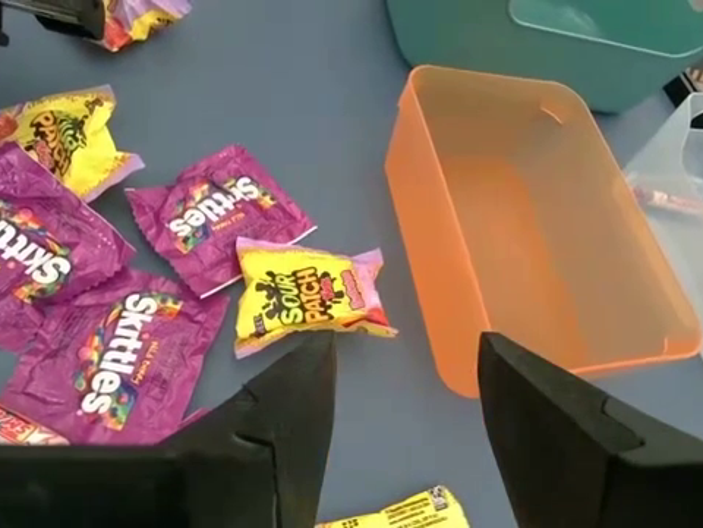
Is the yellow packet at (57, 125) less than 0.15 m away from the gripper tips or not? Answer yes or no.

No

Is the orange bin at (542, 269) less than 0.44 m away from the gripper tips or not? Answer yes or no.

Yes

Is the magenta packet at (226, 203) less than 0.5 m away from the gripper tips or not? Answer yes or no.

Yes

